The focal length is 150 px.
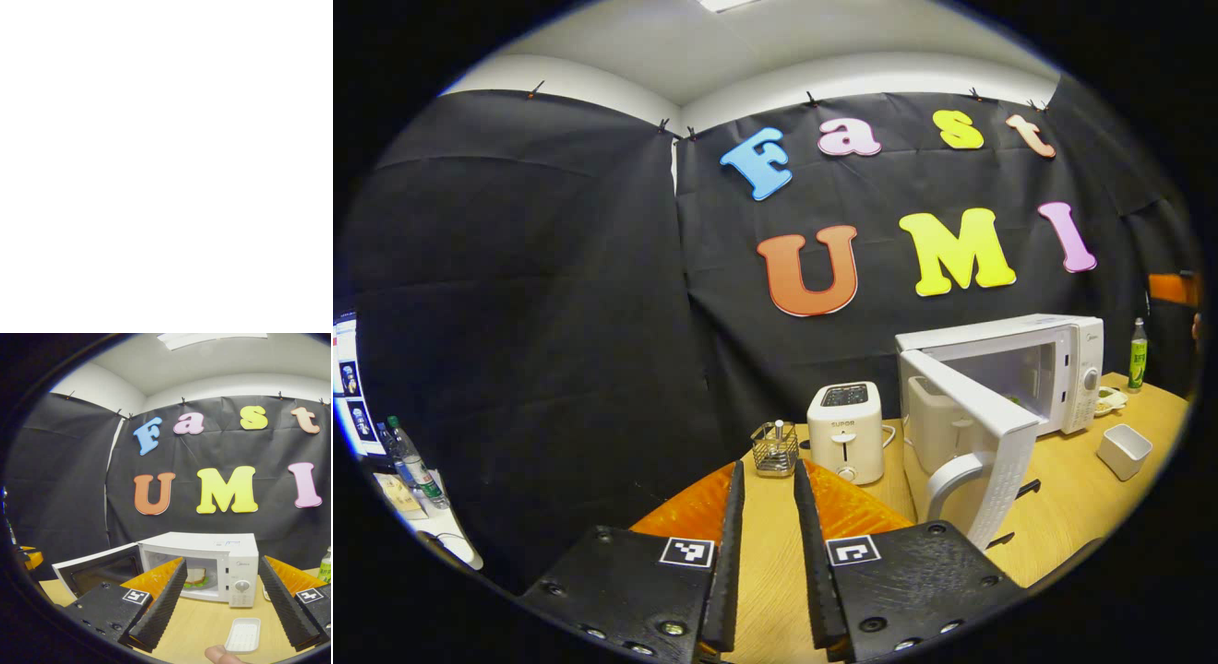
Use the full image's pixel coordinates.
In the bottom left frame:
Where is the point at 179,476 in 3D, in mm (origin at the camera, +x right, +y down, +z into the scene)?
(84, -159, 941)

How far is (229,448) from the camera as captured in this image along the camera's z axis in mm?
816

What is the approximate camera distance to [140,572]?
0.489m

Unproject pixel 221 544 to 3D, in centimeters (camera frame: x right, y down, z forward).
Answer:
(18.3, 18.1, 45.5)

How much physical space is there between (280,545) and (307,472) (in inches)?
20.34

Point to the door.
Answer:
[99,570]

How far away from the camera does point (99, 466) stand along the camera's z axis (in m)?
1.046

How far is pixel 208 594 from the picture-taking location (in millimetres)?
409

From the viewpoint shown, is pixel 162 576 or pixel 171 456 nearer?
pixel 162 576

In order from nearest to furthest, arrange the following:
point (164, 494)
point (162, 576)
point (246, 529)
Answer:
point (162, 576) < point (246, 529) < point (164, 494)

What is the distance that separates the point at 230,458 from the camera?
0.807m

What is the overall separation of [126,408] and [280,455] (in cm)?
163.7

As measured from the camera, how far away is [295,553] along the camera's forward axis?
508 millimetres

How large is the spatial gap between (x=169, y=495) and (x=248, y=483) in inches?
19.44

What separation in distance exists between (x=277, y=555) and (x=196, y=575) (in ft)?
1.586

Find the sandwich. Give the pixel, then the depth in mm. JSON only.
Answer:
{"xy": [195, 576], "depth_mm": 506}

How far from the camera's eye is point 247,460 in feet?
2.464

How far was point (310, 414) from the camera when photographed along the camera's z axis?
0.486 metres

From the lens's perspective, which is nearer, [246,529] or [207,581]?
[207,581]

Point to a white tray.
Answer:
[243,635]
